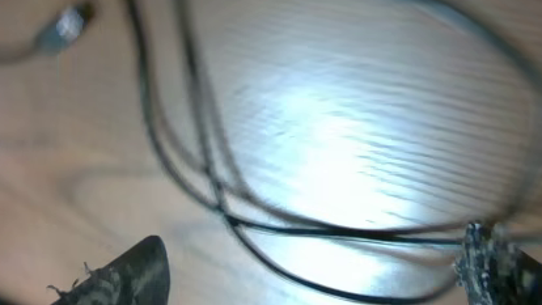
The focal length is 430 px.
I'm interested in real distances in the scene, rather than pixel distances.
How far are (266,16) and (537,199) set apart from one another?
15.1 centimetres

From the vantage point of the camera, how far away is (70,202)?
0.322 m

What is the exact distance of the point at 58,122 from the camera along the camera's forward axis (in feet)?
0.956

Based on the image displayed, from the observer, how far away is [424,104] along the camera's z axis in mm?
187

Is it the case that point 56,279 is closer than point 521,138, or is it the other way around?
point 521,138

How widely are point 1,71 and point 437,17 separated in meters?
0.278

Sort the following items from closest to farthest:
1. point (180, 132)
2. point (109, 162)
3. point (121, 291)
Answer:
point (121, 291)
point (180, 132)
point (109, 162)

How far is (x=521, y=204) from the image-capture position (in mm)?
188

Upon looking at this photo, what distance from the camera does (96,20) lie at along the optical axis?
243 mm

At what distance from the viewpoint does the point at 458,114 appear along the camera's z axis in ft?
0.600

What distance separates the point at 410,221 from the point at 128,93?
0.175 meters

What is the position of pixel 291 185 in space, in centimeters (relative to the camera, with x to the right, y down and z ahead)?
(1.2, 1.8, 23.6)

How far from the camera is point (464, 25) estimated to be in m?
0.167

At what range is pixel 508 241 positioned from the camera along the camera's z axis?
0.198 m

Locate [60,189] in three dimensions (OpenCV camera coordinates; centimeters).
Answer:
(-15.1, 2.6, 32.0)

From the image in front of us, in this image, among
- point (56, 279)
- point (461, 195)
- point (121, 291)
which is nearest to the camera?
point (121, 291)

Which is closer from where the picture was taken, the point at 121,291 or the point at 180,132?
the point at 121,291

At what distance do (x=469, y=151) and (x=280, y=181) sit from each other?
0.328 feet

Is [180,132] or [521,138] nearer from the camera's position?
[521,138]

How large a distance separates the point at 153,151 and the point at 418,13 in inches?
6.83

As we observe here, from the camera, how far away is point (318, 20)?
7.53 inches

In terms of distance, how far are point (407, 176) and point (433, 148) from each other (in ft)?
0.065

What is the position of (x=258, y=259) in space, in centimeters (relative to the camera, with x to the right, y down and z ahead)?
(-0.7, 6.6, 27.0)
